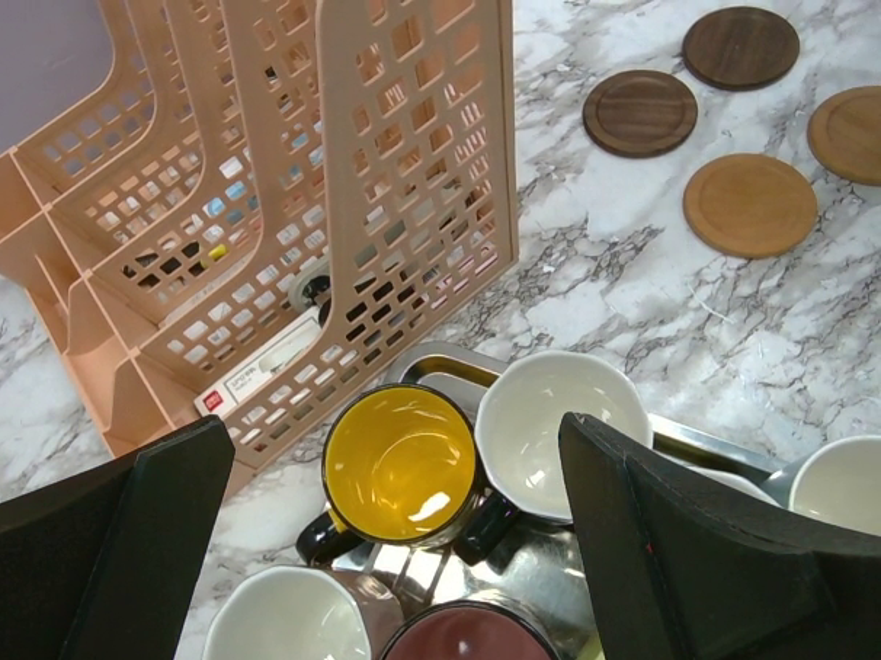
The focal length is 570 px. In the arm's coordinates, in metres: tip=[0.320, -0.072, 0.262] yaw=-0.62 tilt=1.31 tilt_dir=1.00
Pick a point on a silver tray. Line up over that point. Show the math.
Silver tray: at (534, 567)
Going straight down, the gripper lands at: (461, 519)
Error right in the image ≈ 0.035 m
Error up in the image ≈ -0.018 m
Image right, in the arm's axes = (cos(yaw), sin(yaw)) = (cos(-0.62), sin(-0.62)) = (0.814, -0.581)
Image up, in the arm's axes = (-sin(yaw), cos(yaw)) = (0.581, 0.814)
Move = error right × image right + error up × image up = 0.035 × (0.814, -0.581) + (-0.018) × (0.581, 0.814) = (0.018, -0.035) m
Target = tip + move = (0.320, -0.072) + (0.018, -0.035) = (0.338, -0.107) m
Length of the move = √(0.018² + (-0.035)²) = 0.039 m
Lined up to begin with (within 0.02 m)? 0.039 ≥ 0.02, so no
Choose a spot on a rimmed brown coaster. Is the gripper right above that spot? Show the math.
Rimmed brown coaster: at (640, 112)
Going straight down, the gripper lands at: (461, 519)
Error right in the image ≈ 0.153 m
Error up in the image ≈ 0.329 m
Image right, in the arm's axes = (cos(yaw), sin(yaw)) = (cos(-0.62), sin(-0.62)) = (0.814, -0.581)
Image up, in the arm's axes = (-sin(yaw), cos(yaw)) = (0.581, 0.814)
Move = error right × image right + error up × image up = 0.153 × (0.814, -0.581) + 0.329 × (0.581, 0.814) = (0.316, 0.179) m
Target = tip + move = (0.320, -0.072) + (0.316, 0.179) = (0.636, 0.107) m
Length of the move = √(0.316² + 0.179²) = 0.363 m
Lined up (within 0.02 m)? 0.363 ≥ 0.02, so no
